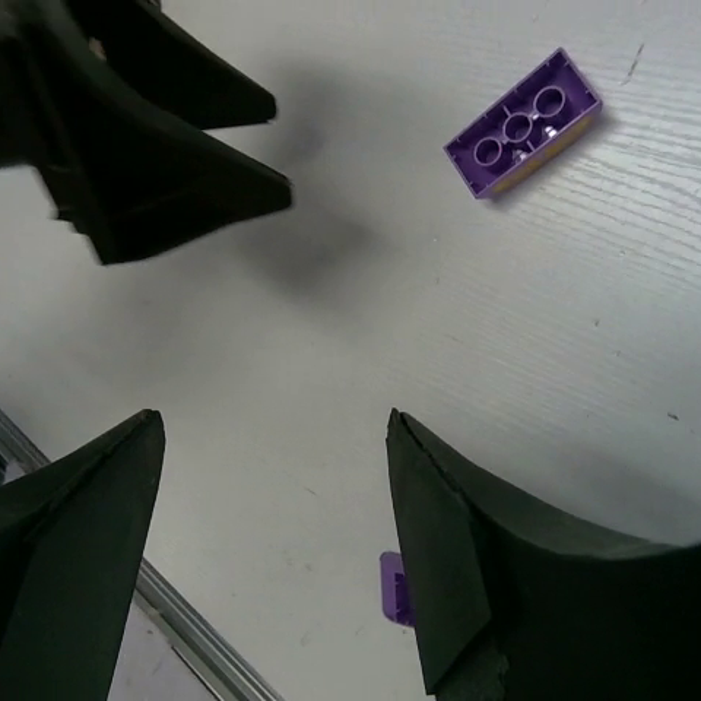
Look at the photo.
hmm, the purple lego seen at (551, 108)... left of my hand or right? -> Right
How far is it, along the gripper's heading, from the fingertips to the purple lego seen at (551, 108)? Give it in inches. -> 6.5 inches
